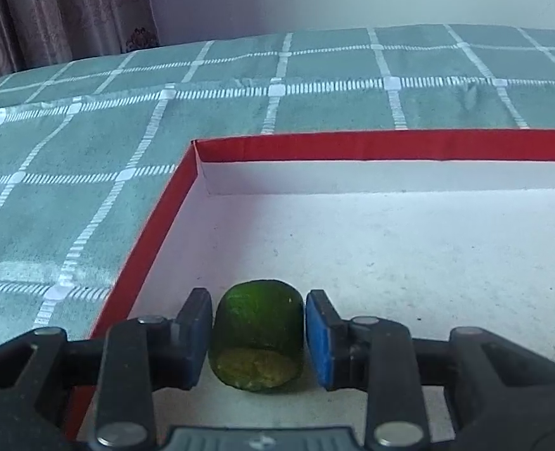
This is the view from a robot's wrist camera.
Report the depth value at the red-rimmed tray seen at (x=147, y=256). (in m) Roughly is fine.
The depth is 0.19 m.

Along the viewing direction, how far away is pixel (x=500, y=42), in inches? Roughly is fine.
Approximately 17 in.

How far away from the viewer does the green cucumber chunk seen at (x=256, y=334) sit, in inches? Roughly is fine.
Close to 6 in.

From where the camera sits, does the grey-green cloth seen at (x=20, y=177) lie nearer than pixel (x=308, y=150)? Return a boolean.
false

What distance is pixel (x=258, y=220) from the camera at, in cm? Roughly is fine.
I'd say 24 cm.

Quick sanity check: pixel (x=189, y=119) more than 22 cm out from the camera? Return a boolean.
true

